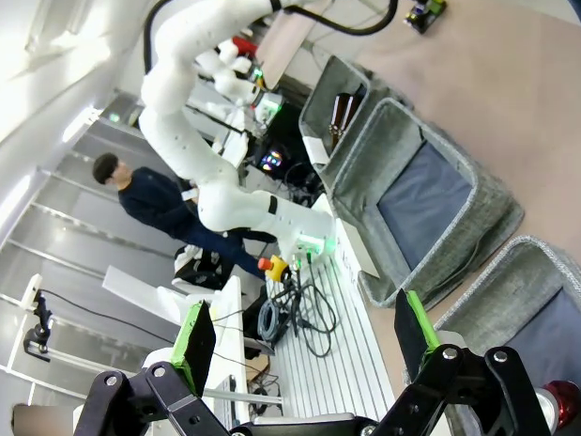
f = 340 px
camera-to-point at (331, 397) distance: 75.2 cm.
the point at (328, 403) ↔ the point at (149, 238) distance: 381.3 cm.
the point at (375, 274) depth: 51.0 cm.
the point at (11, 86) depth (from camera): 193.4 cm.
